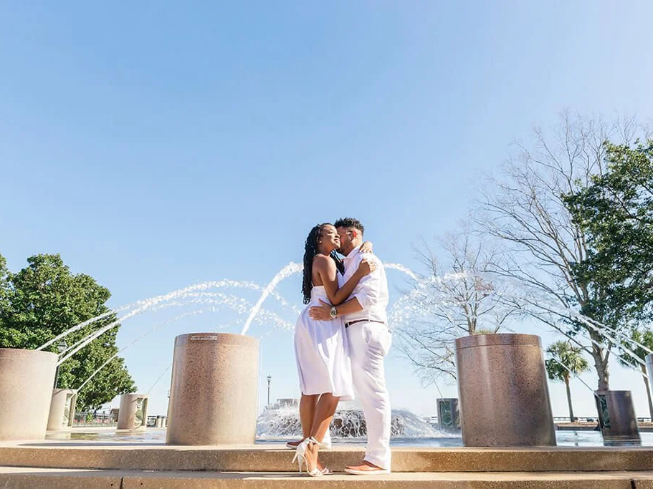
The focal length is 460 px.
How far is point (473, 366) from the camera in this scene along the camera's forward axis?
6.68 metres

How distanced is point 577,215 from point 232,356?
19.3m

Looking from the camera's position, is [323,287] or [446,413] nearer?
[323,287]

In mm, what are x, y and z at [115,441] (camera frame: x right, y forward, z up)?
(-3262, 7119, -3043)

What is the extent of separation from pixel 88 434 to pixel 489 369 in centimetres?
975

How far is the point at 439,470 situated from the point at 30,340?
38.3 meters

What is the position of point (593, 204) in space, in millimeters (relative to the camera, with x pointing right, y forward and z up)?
(11534, 20016, 1727)

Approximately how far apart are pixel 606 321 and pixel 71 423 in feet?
86.4

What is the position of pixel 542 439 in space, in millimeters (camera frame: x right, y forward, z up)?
(2874, 6175, -2598)

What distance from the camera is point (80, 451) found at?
15.5 feet

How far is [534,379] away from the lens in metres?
6.51

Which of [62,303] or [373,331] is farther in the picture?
[62,303]

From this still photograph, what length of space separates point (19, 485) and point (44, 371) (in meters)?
4.66

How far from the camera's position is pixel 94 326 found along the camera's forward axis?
41.8m

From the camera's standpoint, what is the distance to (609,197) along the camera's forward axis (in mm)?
20020

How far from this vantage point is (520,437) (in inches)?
241

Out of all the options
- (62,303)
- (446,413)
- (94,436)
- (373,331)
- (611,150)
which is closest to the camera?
(373,331)

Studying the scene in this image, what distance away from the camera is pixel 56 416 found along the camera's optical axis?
16447mm

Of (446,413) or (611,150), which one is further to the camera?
(611,150)

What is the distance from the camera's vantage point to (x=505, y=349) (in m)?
6.59

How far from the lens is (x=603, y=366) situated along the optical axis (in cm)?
2187

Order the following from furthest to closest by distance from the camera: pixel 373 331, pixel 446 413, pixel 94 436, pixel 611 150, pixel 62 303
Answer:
pixel 62 303 → pixel 611 150 → pixel 446 413 → pixel 94 436 → pixel 373 331

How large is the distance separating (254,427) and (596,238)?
2048cm
